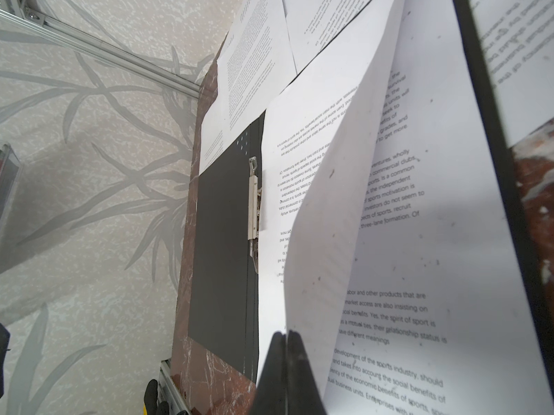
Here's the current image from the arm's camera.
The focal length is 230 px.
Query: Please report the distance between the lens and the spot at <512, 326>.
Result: 9.6 centimetres
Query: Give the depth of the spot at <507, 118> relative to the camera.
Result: 10.9 centimetres
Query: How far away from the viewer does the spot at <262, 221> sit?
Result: 27.3 centimetres
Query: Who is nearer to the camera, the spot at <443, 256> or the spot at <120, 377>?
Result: the spot at <443, 256>
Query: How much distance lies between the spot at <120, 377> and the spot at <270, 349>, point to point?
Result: 67.2 centimetres
